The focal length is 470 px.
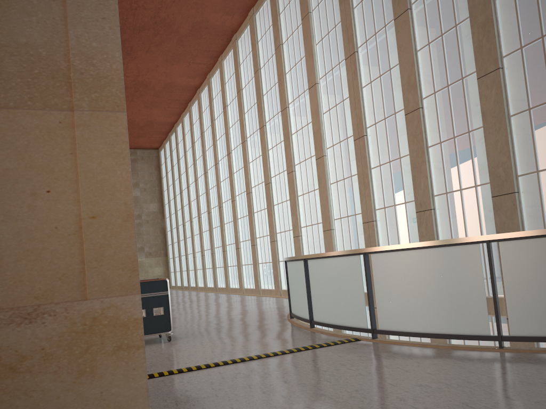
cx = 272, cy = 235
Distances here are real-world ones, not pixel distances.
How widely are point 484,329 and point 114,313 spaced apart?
5.56 meters

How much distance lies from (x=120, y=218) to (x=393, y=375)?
159 inches

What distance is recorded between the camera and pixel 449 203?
15.4m

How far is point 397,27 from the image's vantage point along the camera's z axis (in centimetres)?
1687

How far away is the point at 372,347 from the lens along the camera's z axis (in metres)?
8.35

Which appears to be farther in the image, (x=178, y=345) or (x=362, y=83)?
(x=362, y=83)

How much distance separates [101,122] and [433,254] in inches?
219

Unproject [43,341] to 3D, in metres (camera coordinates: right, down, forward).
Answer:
(-2.34, 1.09, 4.83)

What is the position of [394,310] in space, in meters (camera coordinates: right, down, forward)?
(2.21, 1.36, 8.59)

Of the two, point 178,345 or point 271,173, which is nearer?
point 178,345

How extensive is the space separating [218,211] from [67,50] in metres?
33.4

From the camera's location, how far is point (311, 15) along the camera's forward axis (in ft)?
74.3

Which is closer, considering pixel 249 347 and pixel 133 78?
pixel 249 347

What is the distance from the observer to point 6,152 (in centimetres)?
488

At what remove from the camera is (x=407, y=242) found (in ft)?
56.9

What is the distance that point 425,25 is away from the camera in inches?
622

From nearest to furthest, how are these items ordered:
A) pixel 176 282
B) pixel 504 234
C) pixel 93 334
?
pixel 93 334, pixel 504 234, pixel 176 282

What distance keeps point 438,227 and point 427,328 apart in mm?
8516

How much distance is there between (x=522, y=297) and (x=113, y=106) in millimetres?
6263

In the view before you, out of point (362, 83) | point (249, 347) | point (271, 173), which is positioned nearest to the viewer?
point (249, 347)

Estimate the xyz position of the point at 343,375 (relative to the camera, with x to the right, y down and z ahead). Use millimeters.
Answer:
(981, 1959, 6603)

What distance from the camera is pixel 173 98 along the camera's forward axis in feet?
140

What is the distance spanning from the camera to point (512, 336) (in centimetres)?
711
